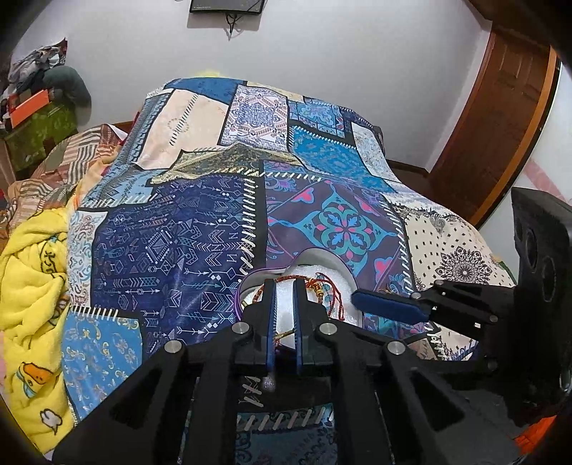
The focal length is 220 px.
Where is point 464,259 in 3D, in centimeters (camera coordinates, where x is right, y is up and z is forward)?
(28.9, -4.8, 26.7)

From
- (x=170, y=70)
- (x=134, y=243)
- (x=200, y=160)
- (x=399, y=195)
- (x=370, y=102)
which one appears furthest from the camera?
(x=370, y=102)

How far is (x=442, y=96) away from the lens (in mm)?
1290

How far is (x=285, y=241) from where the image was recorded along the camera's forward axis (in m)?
0.218

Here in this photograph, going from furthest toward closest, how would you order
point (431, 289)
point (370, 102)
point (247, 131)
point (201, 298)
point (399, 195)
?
point (370, 102) > point (247, 131) > point (399, 195) > point (201, 298) > point (431, 289)

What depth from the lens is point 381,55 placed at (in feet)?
3.412

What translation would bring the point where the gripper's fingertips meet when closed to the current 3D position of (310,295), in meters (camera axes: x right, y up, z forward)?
(0.019, -0.015, 0.032)

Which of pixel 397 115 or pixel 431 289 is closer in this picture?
pixel 431 289

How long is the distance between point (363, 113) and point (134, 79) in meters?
1.609

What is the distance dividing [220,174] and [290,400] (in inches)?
9.90

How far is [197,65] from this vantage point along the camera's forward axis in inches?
37.00

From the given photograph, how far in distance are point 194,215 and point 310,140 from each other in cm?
45.4

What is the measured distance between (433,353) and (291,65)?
4.800 ft

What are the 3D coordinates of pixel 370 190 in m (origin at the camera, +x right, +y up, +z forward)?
(0.138, 0.066, 0.338)

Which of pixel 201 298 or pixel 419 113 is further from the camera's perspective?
pixel 419 113

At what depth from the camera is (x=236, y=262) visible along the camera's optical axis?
188 mm

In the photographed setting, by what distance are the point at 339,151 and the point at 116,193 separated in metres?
0.552

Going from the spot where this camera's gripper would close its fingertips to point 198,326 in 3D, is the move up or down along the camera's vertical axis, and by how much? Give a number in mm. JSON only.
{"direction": "down", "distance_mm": 40}

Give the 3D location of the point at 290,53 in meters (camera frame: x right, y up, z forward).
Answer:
(0.022, 1.067, 1.004)

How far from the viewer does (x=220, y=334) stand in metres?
0.074

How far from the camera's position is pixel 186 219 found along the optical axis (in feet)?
0.675

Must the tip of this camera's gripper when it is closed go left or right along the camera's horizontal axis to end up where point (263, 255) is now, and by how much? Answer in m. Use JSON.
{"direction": "left", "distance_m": 0.021}

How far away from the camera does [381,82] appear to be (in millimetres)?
1209

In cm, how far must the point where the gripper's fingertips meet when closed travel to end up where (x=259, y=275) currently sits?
3.7

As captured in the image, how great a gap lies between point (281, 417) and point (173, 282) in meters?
0.138

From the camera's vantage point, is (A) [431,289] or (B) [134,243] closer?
(A) [431,289]

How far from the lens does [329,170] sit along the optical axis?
444mm
